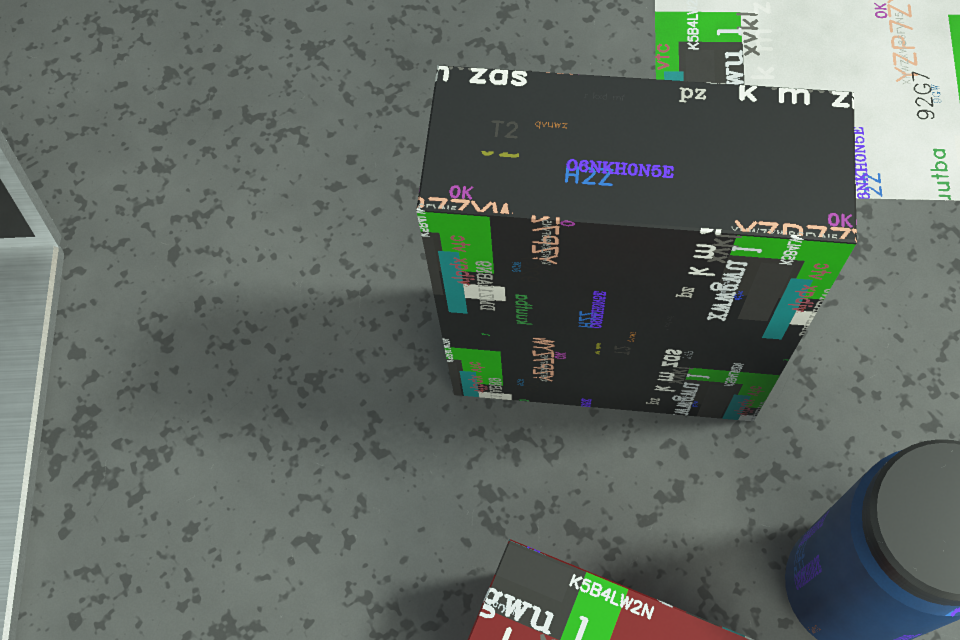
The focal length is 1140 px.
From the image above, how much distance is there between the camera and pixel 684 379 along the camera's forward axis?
53.4 cm

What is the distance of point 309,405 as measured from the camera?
0.594 metres

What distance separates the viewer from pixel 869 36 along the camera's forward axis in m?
0.666

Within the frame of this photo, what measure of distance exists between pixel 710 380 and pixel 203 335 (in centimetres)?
26.9

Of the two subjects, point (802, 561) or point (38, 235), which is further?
point (38, 235)

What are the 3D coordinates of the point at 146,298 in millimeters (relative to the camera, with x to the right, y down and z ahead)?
(-182, -12, 622)

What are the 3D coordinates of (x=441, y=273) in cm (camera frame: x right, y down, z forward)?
(-1.5, -1.9, 45.3)

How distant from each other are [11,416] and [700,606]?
1.181 feet

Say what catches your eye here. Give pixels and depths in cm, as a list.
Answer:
- box (631, 235): 40.6 cm

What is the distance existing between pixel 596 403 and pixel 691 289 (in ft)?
0.492

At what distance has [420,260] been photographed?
2.046 feet

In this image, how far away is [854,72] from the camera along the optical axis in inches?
25.87

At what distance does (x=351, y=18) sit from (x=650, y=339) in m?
0.312

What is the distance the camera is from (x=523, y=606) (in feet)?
1.561

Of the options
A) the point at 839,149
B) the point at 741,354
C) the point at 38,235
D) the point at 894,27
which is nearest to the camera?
the point at 839,149

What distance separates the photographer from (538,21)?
0.681 metres

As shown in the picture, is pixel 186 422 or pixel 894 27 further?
pixel 894 27

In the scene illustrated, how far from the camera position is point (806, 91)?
1.365ft
